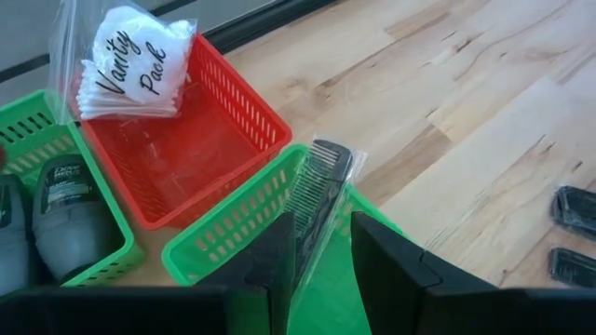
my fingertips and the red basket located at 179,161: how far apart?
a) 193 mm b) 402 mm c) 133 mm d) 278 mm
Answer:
a
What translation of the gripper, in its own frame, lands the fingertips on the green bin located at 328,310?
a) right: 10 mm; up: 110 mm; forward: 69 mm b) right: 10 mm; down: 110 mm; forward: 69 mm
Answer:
b
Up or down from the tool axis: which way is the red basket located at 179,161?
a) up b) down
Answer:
b
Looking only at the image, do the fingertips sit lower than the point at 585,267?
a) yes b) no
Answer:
b
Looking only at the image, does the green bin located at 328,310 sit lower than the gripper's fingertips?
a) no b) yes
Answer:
b
